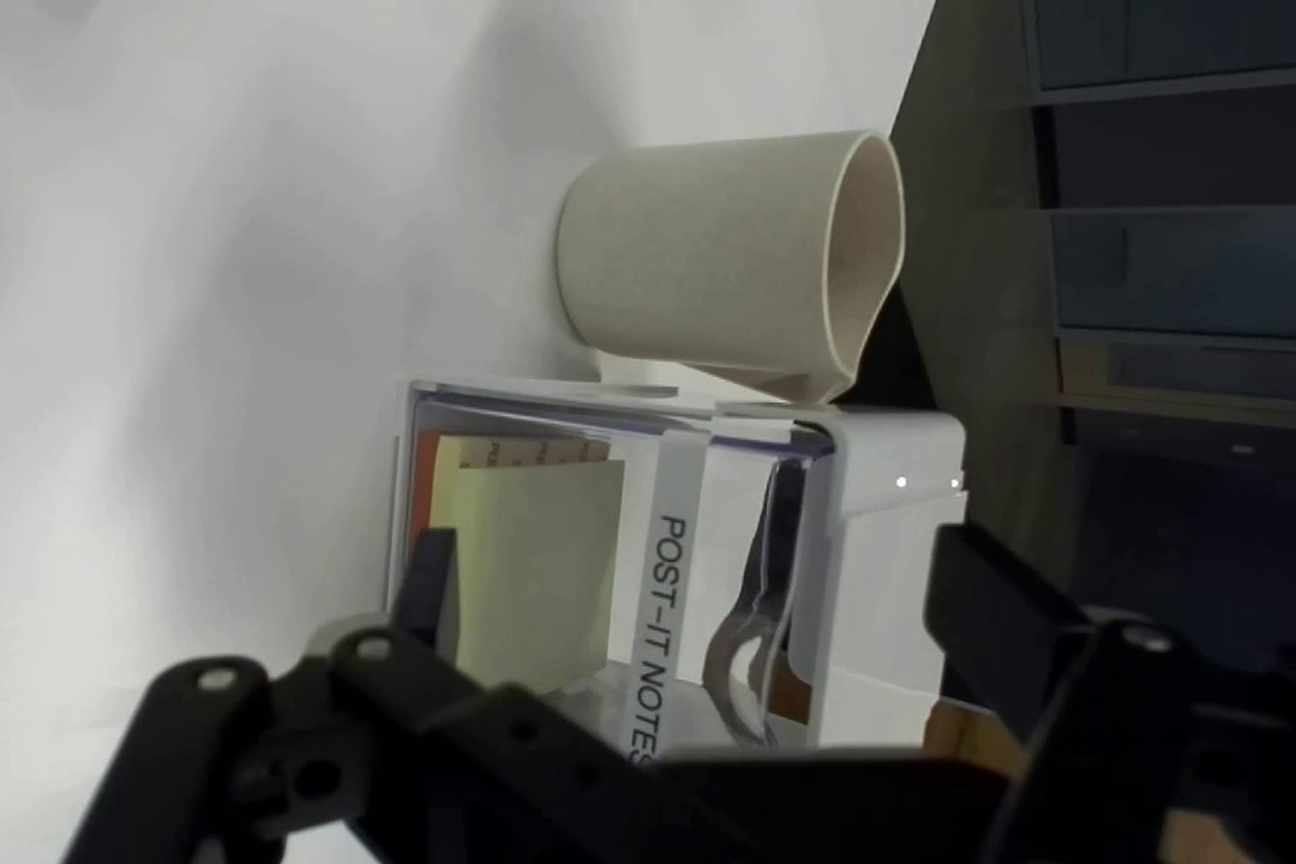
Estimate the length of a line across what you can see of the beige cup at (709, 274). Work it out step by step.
Physical size ≈ 12.3 cm
Opposite edges: (559, 285), (900, 262)
Apparent size = √((900 − 559)² + (285 − 262)²) = 342 px
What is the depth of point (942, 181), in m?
3.24
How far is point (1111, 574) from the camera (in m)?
4.83
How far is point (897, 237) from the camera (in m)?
0.31
